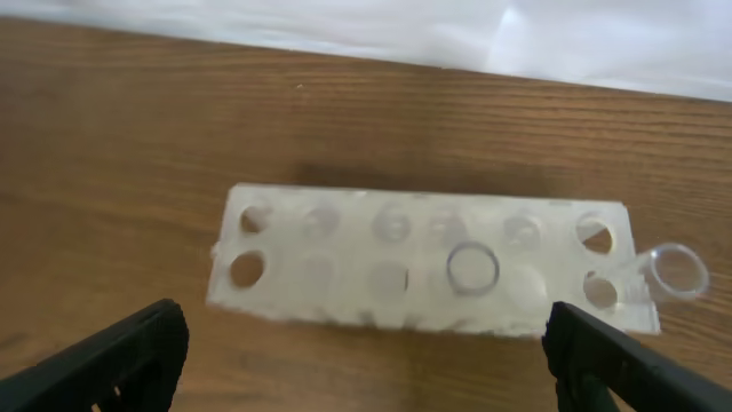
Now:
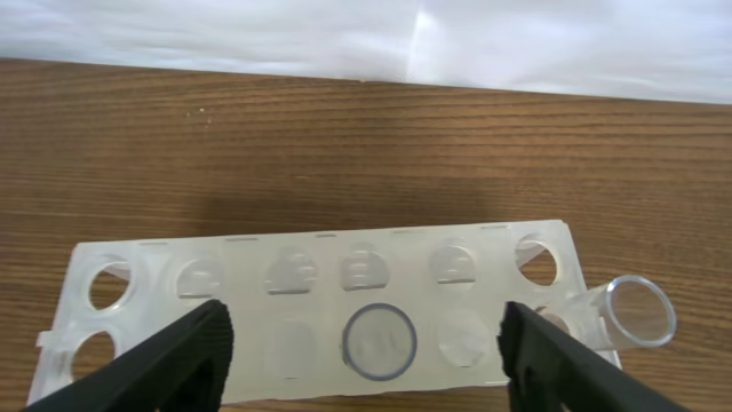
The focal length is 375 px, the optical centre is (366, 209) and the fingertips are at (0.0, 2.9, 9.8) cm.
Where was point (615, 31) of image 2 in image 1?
[701, 34]
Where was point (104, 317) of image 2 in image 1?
[255, 240]
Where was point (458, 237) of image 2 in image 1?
[528, 208]
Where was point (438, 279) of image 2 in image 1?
[508, 243]
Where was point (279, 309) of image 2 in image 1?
[381, 250]
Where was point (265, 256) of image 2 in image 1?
[373, 208]
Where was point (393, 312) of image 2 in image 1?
[482, 251]
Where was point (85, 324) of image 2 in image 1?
[241, 243]
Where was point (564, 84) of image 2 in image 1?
[640, 81]
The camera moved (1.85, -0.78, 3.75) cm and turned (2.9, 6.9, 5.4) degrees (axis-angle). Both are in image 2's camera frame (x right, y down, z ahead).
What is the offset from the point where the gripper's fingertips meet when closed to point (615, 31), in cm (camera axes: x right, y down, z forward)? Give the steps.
In image 1: (701, 34)
Lens distortion: small
With the camera's turn undone = (701, 34) rotated by (-2.9, -6.9, -5.4) degrees = (607, 45)
Shift in y = 45 - 31 = 14 px
Pixels from centre = 45 - 209 = -164 px
Depth = (focal length * move down - pixels from centre * move ahead) / shift = (375 * (-0.78) - (-164) * 3.75) / 14 = (-292.5 - (-615)) / 14 = 322.5 / 14 = 23.0 cm
Right of the camera: about 15.5 cm
Down from the camera: about -11.1 cm
From the fingertips = (right, down, depth) - fingertips = (15.5, -11.1, 23.0) - (0.0, 2.9, 9.8) = (15.5, -14.0, 13.2) cm
Between the fingers? no
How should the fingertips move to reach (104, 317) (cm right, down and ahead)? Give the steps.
In image 1: (255, 240)
Lens distortion: small
With the camera's turn undone = (255, 240) rotated by (-2.9, -6.9, -5.4) degrees = (208, 274)
Shift in x = 208 - 104 = 104 px
Pixels from centre = 208 - 366 = -158 px
Depth = (focal length * move right - pixels from centre * move ahead) / shift = (375 * 1.85 - (-158) * 3.75) / 104 = (693.75 - (-592.5)) / 104 = 1286.25 / 104 = 12.4 cm
Right of the camera = (x - centre x) * depth / focal length = (104 - 366) * 12.4 / 375 = -8.7 cm
Down from the camera = (y - centre y) * depth / focal length = (317 - 209) * 12.4 / 375 = 3.6 cm
From the fingertips = (right, down, depth) - fingertips = (-8.7, 3.6, 12.4) - (0.0, 2.9, 9.8) = (-8.7, 0.7, 2.6) cm
Between the fingers? no
